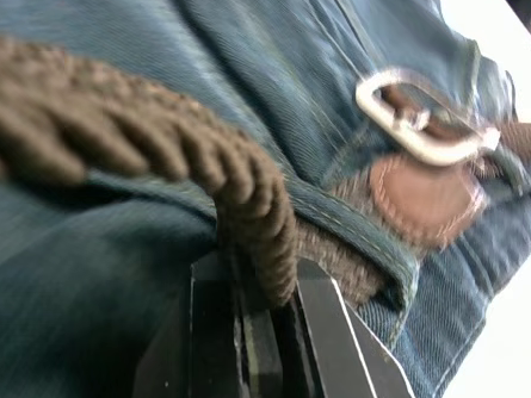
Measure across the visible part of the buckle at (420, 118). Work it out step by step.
True size ≈ 4.5 cm
Edges: (365, 79), (475, 157)
Size in pixels = √((475 - 365)² + (157 - 79)²) = 135 px
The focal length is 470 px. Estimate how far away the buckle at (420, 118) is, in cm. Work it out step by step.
Depth = focal length · true size / size in pixels = 470 · 4.5 / 135 = 15.7 cm
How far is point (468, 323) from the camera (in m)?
0.149
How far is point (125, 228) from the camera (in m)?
0.095
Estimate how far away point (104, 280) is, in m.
0.088
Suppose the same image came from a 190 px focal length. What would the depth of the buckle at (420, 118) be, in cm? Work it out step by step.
Depth = focal length · true size / size in pixels = 190 · 4.5 / 135 = 6.3 cm
